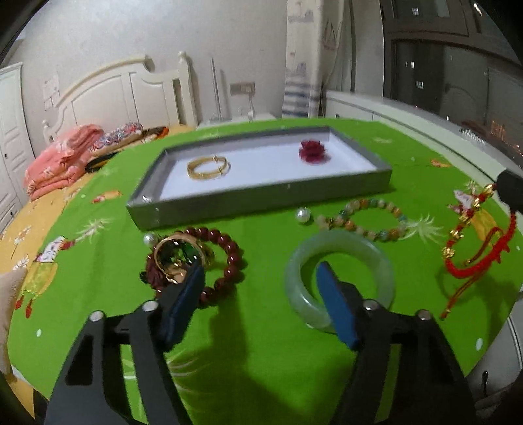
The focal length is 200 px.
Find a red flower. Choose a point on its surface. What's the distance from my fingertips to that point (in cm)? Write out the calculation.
Where the fingertips would meet: pixel (260, 267), depth ≈ 13.1 cm
Red flower: pixel (312, 151), depth ≈ 26.7 cm
Forward = object depth − fingertip depth = 26.7 − 13.1 = 13.6 cm
Right of the fingertips ≈ 7.3 cm
Down from the fingertips ≈ -12.4 cm
Distance = √(forward² + right² + down²) = √(13.6² + 7.3² + (-12.4)²) = 19.8 cm
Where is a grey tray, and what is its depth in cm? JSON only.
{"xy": [261, 199], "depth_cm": 19.0}
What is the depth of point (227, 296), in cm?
13.2
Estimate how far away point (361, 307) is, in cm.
7.2
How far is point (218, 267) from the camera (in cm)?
15.3
